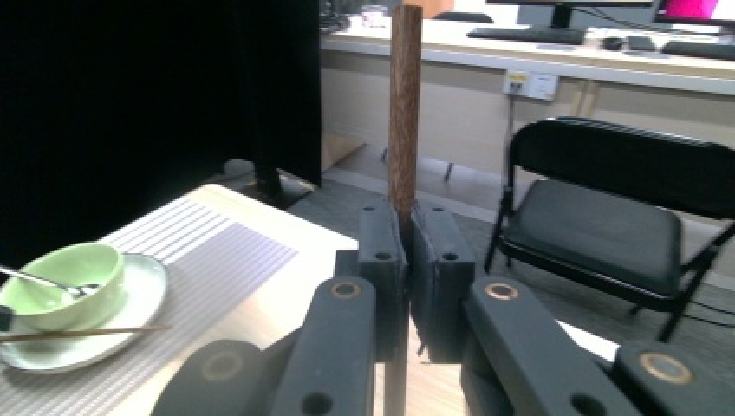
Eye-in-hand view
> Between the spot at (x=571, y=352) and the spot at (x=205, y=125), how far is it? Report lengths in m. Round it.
About 1.8 m.
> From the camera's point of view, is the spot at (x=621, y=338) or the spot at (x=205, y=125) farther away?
The spot at (x=205, y=125).
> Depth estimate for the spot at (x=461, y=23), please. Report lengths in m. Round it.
About 1.8 m.
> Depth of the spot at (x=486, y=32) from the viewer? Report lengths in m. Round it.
About 1.5 m.
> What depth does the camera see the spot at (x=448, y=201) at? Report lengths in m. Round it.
About 1.8 m.
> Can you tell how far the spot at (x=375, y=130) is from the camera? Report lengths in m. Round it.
About 1.8 m.
